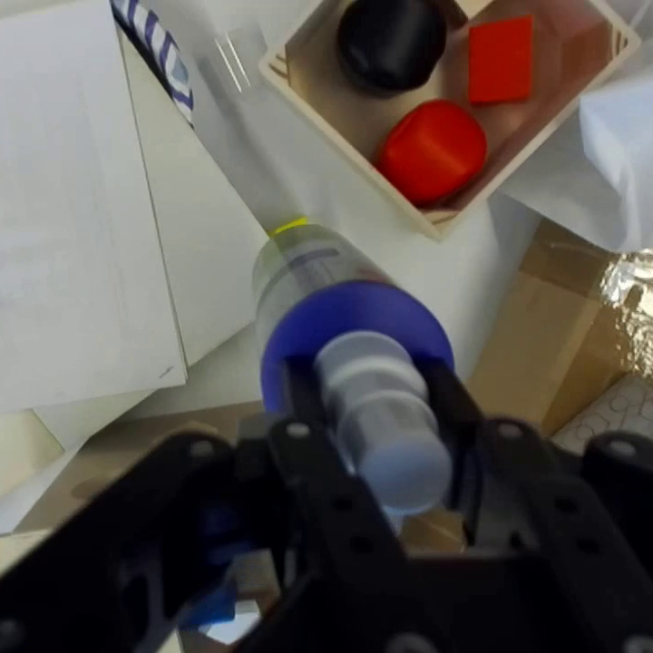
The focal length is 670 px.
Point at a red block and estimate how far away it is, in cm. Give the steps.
Position in the image: (500, 39)
Edge pixels: (469, 60), (531, 60)
Apparent size = 531 − 469 = 62 px
Actual size ≈ 3.1 cm
Depth = focal length × actual size / apparent size = 670 × 3.1 / 62 = 33.5 cm
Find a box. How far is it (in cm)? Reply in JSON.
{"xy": [584, 39], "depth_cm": 34.8}
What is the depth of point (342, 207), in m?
0.421
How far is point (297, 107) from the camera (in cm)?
34.8
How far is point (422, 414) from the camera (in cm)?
14.3
